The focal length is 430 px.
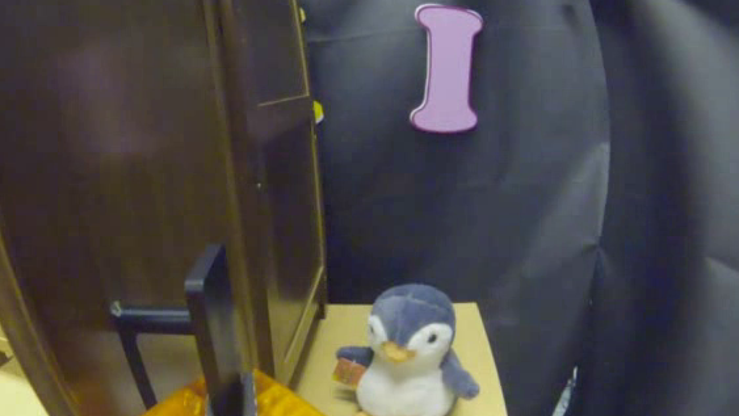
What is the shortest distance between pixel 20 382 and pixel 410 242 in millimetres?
876

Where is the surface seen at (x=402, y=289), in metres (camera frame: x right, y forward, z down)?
(0.041, 0.470, 0.103)

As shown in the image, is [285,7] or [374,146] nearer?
[285,7]

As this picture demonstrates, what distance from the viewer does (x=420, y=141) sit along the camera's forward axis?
0.90m

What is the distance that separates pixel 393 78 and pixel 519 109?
11.58 inches

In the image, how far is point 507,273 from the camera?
975 millimetres

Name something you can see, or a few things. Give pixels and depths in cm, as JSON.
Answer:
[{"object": "toy penguin", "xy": [407, 362], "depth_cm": 44.6}]

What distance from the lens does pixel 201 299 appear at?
0.11 metres

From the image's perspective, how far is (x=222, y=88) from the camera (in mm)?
311

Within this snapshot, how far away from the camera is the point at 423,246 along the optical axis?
971 millimetres

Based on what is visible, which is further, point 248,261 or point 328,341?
point 328,341

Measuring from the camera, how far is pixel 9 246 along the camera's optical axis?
0.09 metres

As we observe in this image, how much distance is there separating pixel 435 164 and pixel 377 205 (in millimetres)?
165

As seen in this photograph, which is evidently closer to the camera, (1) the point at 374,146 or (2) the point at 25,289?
(2) the point at 25,289

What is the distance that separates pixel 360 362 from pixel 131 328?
428 millimetres

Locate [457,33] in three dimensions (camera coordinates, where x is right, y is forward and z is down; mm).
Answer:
(216, 827, -414)

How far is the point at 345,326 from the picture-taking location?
77.5 centimetres

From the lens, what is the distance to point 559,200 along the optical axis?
91.6 centimetres
